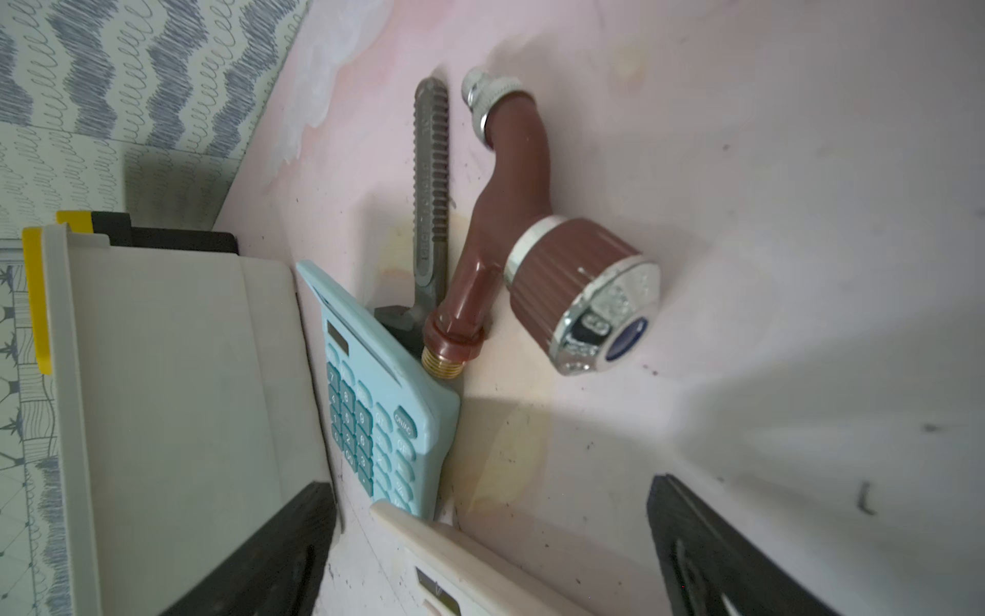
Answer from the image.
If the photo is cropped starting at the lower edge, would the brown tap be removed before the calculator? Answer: no
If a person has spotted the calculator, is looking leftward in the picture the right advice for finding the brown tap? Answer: no
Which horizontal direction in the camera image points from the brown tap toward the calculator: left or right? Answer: left
